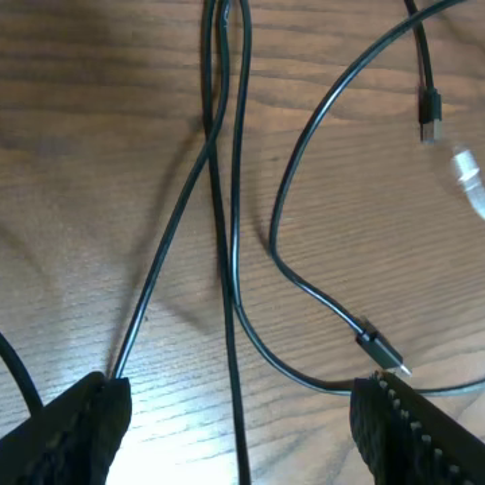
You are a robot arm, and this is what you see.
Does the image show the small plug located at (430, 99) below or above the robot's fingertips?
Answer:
The small plug located at (430, 99) appears above the robot's fingertips in the image.
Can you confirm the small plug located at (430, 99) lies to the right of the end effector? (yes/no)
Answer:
yes
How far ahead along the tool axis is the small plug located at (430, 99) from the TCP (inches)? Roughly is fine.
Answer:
In the pointing direction, the distance still to close between the jaws and the small plug located at (430, 99) is 9 in.
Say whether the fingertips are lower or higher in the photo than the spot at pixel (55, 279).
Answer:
In the photo, the fingertips appear lower than the spot at pixel (55, 279).
